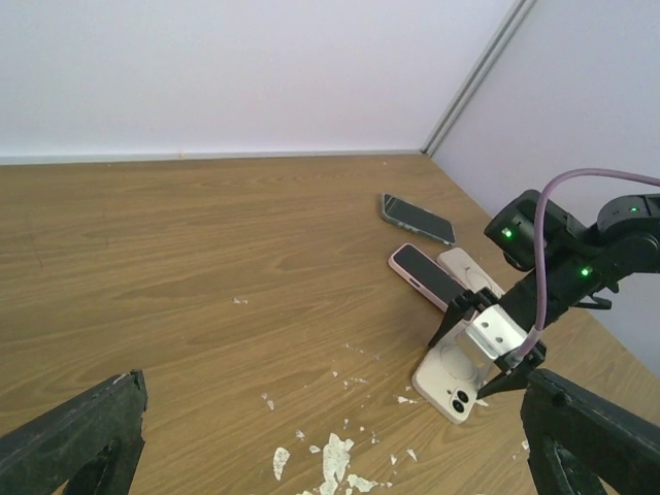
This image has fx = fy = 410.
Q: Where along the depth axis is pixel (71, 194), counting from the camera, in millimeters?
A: 471 mm
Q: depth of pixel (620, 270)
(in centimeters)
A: 37.4 cm
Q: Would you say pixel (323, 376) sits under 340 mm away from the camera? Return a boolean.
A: false
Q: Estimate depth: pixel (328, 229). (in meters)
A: 0.620 m
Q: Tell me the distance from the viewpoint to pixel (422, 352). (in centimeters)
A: 52.1 cm
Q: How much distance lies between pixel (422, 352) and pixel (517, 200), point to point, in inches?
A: 8.7 in
